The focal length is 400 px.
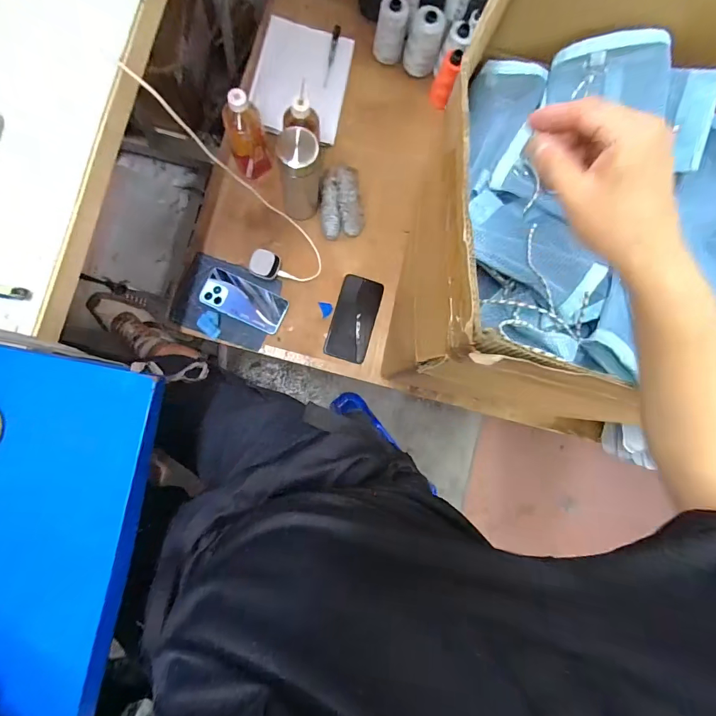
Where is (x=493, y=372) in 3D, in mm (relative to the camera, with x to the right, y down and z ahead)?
(260, 28, 761)

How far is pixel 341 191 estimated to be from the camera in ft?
2.73

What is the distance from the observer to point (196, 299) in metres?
0.80

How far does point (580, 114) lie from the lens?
27.8cm

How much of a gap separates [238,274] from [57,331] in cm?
43.0

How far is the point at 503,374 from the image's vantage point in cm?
75.4

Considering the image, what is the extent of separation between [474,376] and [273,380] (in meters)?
0.64

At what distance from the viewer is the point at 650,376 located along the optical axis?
1.048 feet

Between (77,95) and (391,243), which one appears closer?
(77,95)

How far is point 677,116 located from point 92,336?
1412mm

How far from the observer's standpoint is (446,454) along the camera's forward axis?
125.1 cm

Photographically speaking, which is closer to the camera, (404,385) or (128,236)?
(404,385)

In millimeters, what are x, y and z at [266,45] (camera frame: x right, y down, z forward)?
(-195, -666, 848)

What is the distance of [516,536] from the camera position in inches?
45.19

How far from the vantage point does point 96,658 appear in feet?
1.18

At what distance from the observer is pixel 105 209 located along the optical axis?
1.16 metres

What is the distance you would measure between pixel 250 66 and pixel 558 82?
632 millimetres

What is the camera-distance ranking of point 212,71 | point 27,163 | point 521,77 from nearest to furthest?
point 27,163 < point 521,77 < point 212,71

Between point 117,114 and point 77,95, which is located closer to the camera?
point 117,114

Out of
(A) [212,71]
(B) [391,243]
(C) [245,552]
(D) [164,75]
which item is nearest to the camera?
(C) [245,552]

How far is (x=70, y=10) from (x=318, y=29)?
1.912 feet

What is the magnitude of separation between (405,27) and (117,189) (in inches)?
35.17

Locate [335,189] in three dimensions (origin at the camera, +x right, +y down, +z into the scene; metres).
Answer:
(-0.048, -0.352, 0.831)
